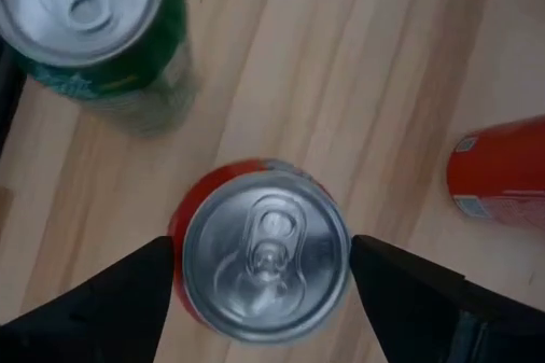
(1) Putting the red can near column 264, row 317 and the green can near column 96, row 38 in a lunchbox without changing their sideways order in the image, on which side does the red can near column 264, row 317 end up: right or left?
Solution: right
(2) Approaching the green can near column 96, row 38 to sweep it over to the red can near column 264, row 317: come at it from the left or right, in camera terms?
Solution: left
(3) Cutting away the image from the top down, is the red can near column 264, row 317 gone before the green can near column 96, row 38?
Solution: no
